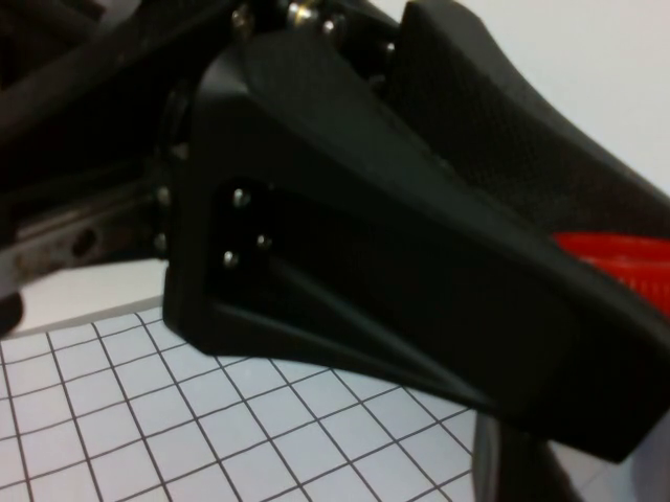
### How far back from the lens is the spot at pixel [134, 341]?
56.5 cm

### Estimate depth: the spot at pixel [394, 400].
50.2 cm

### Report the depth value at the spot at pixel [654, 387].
7.3 cm

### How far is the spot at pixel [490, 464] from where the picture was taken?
8.6 cm

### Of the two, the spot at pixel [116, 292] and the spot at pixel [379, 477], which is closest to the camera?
the spot at pixel [379, 477]

